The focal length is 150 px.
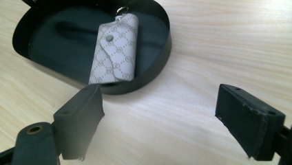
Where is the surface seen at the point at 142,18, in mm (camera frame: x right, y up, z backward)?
(-6, 102, -240)

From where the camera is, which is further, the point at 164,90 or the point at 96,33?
the point at 96,33

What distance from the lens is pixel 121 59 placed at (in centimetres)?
18.5

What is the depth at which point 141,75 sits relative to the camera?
6.68 inches

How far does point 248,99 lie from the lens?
2.99 inches

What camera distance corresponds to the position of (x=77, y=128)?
0.067m

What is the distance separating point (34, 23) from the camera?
304 mm

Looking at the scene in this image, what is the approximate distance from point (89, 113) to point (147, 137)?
0.105 meters

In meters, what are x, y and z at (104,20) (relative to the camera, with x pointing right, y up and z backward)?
(-0.073, 0.110, -0.264)

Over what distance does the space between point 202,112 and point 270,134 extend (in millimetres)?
100

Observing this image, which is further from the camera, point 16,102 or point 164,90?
point 16,102

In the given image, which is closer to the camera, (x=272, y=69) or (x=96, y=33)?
(x=272, y=69)

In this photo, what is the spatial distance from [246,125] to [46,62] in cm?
29.5

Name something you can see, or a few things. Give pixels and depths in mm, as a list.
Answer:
- grey key pouch (114,50): 191 mm

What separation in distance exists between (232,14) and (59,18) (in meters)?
0.314

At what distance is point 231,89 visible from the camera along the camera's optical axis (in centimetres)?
8.6

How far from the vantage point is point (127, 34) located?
0.200 meters

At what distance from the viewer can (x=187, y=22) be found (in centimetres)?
22.1
